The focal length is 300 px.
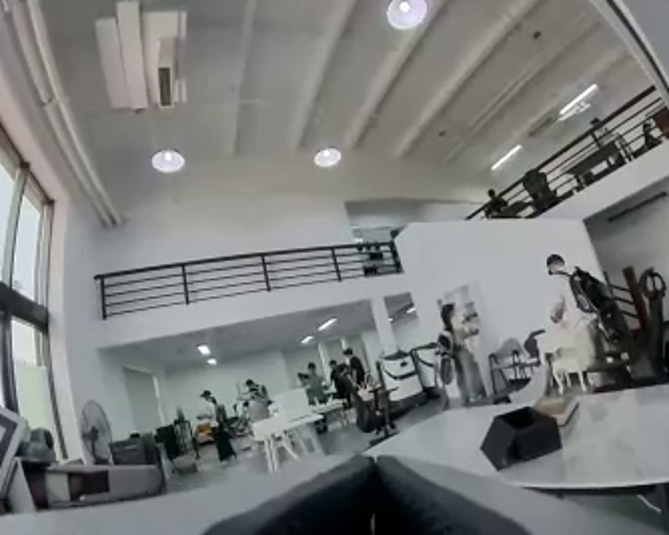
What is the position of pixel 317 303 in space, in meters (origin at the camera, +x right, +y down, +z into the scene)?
(-0.346, 0.713, 5.974)

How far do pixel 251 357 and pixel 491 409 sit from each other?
687.1cm

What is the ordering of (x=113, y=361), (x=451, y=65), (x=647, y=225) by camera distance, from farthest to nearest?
(x=451, y=65)
(x=113, y=361)
(x=647, y=225)

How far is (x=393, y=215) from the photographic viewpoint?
8786 mm

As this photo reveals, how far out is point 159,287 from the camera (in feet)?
17.448

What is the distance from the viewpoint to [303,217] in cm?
678.8

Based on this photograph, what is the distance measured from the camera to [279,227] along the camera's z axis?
651.6 centimetres

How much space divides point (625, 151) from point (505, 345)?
157.75 inches

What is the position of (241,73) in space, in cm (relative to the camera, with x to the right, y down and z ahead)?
(-165.5, -336.7, 481.7)

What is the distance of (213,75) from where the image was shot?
4.791 metres

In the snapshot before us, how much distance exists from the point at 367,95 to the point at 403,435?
271.15 inches

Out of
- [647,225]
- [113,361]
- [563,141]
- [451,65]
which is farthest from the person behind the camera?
[563,141]

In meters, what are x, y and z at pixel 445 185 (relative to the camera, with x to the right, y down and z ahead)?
(3.315, -2.562, 8.698)

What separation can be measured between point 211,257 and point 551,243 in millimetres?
5905

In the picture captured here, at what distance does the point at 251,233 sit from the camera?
6269 millimetres

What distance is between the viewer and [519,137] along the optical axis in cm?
746.4

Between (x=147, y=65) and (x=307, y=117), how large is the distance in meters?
3.407

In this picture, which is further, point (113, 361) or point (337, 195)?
point (337, 195)

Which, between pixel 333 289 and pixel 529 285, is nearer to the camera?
pixel 529 285

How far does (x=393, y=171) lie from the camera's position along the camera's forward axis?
8.191 m

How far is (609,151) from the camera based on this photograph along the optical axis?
12.476ft

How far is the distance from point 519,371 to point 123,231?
7622 mm

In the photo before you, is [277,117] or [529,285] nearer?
[529,285]
